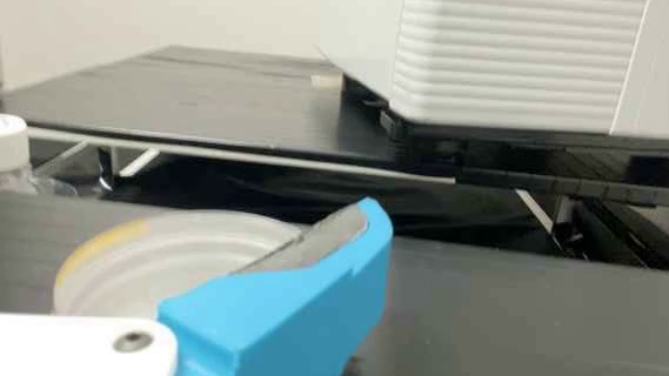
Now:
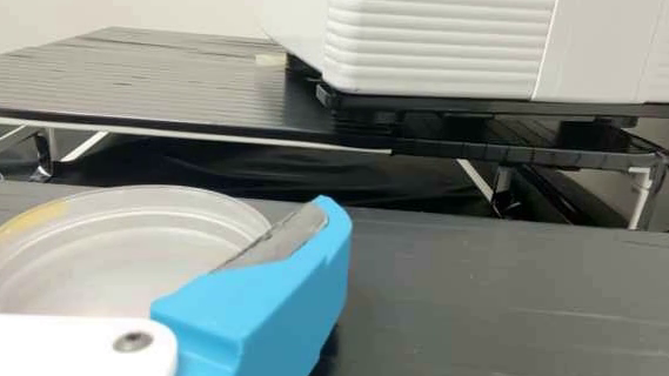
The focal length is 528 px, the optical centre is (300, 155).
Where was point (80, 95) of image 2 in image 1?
[149, 115]
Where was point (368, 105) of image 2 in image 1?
[436, 134]
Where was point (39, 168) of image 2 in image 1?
[100, 181]
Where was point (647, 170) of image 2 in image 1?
out of view
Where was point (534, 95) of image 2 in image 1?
[612, 130]
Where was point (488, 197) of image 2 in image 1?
[547, 228]
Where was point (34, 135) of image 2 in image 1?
[98, 150]
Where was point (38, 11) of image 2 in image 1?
[103, 29]
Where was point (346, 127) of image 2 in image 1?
[407, 154]
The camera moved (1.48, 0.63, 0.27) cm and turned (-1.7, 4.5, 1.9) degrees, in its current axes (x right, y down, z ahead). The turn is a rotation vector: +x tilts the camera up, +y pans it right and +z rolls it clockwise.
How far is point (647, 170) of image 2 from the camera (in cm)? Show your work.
In image 1: out of view, so can't triangulate
Depth: about 37.1 cm
